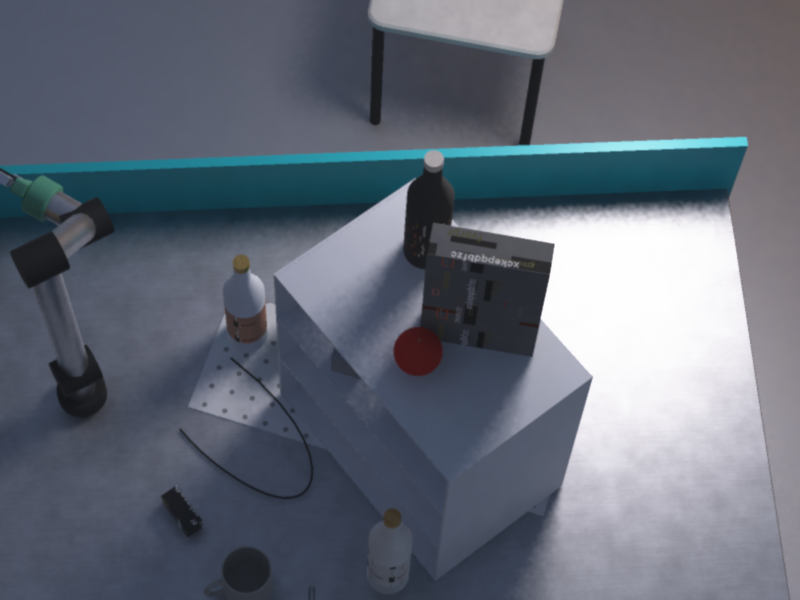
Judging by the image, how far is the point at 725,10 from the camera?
5.25 m

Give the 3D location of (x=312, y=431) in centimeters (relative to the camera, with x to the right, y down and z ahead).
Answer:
(-16.3, 24.5, 374.9)

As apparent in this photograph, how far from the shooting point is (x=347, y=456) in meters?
3.73

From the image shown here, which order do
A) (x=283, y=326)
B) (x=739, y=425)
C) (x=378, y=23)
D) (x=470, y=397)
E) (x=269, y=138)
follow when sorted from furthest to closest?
(x=269, y=138) → (x=378, y=23) → (x=739, y=425) → (x=283, y=326) → (x=470, y=397)

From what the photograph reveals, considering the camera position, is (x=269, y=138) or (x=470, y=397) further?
(x=269, y=138)

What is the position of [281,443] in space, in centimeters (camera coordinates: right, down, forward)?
(-22.0, 26.7, 374.2)

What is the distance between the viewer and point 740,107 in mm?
5119

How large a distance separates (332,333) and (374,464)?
351 millimetres

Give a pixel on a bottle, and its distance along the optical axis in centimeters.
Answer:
(389, 553), 344.2 centimeters

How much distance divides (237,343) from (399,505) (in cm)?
43.7

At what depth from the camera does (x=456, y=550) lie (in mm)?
3562

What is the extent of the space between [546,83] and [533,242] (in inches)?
84.54

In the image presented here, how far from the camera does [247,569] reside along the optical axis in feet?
11.90

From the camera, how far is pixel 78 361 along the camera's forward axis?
11.807 feet

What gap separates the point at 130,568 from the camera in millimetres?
3627

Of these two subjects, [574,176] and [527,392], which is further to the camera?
[574,176]

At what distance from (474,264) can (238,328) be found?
32.14 inches

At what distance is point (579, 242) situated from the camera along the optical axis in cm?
394.8
